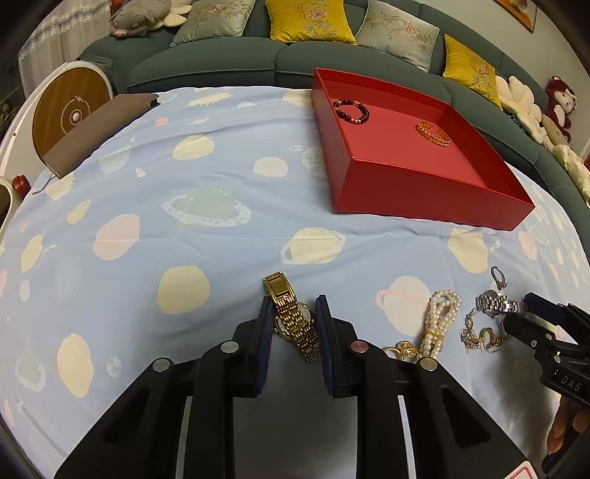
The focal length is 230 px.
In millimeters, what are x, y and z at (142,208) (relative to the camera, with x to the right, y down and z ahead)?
(-124, -32, 152)

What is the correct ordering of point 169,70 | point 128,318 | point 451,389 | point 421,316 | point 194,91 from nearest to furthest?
point 451,389 → point 128,318 → point 421,316 → point 194,91 → point 169,70

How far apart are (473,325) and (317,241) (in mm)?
136

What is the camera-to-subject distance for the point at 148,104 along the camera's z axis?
0.818ft

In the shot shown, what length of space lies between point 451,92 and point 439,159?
81.7cm

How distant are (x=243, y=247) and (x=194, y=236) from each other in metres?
0.036

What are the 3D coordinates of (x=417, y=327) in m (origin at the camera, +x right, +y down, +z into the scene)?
(0.076, 0.050, 0.124)

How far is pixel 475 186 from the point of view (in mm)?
131

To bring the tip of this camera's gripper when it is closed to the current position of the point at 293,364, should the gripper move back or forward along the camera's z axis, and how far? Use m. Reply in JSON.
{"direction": "back", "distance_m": 0.022}

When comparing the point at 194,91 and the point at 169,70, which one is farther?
the point at 169,70

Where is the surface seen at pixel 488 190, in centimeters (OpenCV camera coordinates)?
(15.7, -4.7, 13.3)

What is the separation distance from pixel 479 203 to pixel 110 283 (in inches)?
11.57

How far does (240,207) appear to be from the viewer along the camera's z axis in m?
0.160

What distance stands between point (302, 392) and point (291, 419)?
0.016 m

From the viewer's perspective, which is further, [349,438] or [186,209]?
[186,209]

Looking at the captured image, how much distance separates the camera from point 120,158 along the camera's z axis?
0.185 m

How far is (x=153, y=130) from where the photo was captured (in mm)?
215

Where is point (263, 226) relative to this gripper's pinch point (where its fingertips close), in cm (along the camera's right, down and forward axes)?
(-2.2, -4.9, 2.3)

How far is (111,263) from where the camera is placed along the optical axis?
0.124 metres

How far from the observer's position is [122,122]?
226 millimetres

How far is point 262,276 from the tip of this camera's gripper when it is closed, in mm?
27

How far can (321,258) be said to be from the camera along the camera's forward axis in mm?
144

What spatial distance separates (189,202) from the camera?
0.159 meters

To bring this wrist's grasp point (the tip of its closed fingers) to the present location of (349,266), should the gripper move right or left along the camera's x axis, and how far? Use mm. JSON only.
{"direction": "right", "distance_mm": 34}

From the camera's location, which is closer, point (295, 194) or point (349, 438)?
point (349, 438)

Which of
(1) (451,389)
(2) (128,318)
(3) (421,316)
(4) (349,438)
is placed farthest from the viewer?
(3) (421,316)

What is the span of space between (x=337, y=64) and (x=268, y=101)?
59.0 cm
